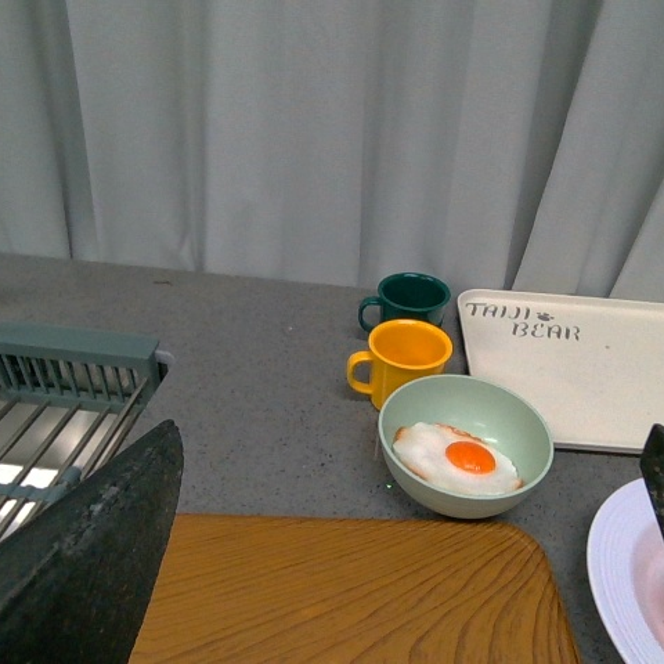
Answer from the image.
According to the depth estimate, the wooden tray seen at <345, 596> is 35.4 centimeters from the camera.
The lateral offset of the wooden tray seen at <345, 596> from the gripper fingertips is 1.7 centimeters to the left.
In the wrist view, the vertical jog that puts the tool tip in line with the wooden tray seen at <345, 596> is 25.3 centimeters down.
